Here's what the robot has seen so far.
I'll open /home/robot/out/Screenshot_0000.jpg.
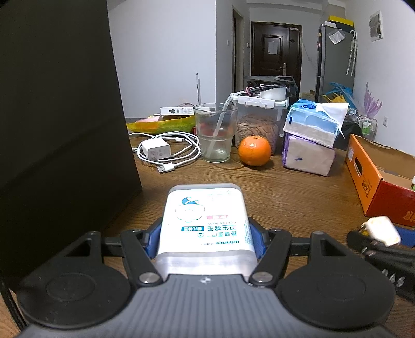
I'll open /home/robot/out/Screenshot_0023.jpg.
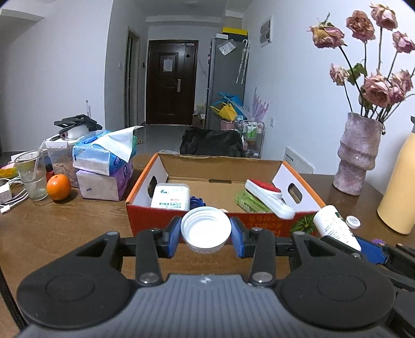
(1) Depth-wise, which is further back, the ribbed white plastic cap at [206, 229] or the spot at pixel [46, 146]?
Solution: the spot at pixel [46, 146]
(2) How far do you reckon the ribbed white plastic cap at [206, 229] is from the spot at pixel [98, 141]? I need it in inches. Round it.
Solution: about 12 inches
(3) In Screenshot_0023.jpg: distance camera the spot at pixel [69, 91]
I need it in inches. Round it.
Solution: about 81 inches
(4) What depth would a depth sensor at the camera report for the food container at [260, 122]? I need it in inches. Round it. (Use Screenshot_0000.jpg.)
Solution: about 15 inches
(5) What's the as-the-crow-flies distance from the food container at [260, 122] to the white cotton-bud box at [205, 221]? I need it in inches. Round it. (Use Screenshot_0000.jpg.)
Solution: about 13 inches
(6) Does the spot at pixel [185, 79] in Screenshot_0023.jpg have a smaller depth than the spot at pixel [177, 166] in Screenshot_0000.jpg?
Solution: no
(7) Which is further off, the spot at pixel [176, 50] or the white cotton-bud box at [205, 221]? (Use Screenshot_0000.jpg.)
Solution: the spot at pixel [176, 50]
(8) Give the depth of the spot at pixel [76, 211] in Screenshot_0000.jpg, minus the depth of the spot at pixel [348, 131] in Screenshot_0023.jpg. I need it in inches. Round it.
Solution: -10 inches
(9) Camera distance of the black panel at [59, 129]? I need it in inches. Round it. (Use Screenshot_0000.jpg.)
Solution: about 6 inches
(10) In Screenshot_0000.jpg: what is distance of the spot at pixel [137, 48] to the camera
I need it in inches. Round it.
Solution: about 98 inches
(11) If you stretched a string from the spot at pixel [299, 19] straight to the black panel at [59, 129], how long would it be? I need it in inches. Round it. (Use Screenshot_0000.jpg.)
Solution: about 191 inches
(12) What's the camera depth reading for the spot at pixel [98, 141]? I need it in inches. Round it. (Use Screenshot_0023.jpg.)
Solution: about 14 inches
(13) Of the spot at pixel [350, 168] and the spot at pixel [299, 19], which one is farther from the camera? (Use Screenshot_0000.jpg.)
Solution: the spot at pixel [299, 19]
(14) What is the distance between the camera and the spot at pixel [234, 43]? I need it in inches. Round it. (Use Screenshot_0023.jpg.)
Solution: about 95 inches
